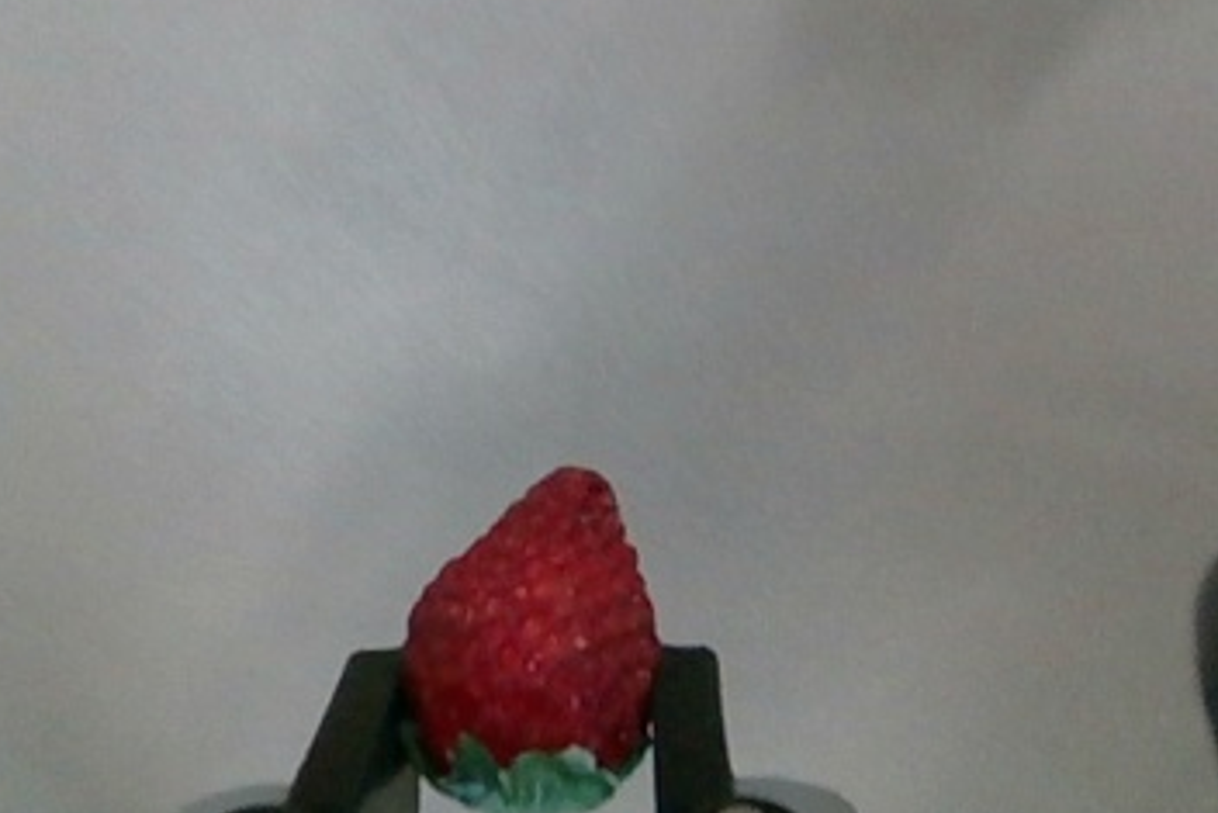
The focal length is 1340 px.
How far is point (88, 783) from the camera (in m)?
0.374
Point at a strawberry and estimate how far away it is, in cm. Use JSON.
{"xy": [527, 662], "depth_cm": 13.9}
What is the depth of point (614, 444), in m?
0.297
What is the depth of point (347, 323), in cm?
29.3
